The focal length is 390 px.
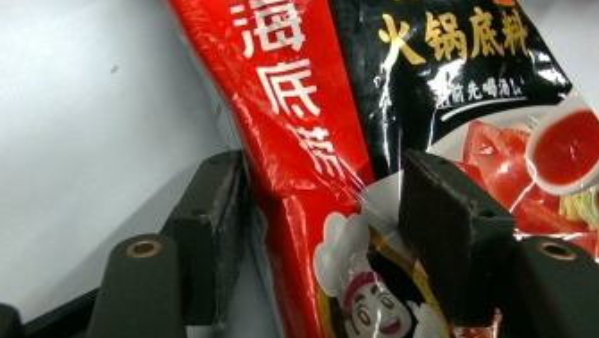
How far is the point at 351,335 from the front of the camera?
0.275 feet

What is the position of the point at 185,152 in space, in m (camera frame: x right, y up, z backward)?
(-0.035, 0.005, -0.116)

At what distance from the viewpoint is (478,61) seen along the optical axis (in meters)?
0.117

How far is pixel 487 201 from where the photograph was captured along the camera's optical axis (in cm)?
7.4

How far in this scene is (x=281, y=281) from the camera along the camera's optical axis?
0.288 feet

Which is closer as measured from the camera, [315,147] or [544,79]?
[315,147]

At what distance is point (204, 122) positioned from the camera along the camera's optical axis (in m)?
0.123

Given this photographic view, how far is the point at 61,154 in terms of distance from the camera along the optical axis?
10.4 cm

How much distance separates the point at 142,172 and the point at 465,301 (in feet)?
0.285

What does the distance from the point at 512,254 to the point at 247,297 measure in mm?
61

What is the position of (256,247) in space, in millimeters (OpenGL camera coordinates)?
(-11, -20, -98)

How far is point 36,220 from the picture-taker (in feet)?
0.312

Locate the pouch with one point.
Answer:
[412,122]

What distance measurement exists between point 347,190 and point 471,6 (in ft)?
0.249

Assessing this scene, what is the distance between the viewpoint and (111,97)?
0.116m

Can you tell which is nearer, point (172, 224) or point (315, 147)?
point (172, 224)

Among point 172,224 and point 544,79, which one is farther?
point 544,79

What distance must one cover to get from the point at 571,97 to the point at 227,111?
11.0 centimetres
